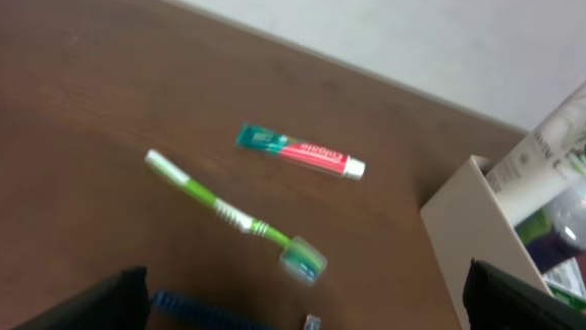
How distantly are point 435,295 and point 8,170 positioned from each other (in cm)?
37.5

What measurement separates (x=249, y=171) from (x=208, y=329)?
15.6 cm

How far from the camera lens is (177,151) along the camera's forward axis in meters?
0.33

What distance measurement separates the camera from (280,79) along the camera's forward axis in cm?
48.5

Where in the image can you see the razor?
[226, 322]

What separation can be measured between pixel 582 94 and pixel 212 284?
12.33 inches

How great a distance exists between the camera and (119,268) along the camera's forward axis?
236 millimetres

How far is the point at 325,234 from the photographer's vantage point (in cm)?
31.3

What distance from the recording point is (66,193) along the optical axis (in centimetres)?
26.3

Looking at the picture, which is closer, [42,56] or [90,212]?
[90,212]

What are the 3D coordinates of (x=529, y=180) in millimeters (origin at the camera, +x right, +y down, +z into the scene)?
(189, 13, 258)

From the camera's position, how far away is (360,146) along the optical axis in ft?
1.41

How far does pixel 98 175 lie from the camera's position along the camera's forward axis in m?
0.28

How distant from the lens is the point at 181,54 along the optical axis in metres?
0.45

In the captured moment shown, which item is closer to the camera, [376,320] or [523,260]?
[523,260]

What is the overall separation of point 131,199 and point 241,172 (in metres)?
0.10

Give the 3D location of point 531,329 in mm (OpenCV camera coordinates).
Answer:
(50, 34, 67)

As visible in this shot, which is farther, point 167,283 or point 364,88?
point 364,88

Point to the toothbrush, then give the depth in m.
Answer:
(231, 215), 0.292 m
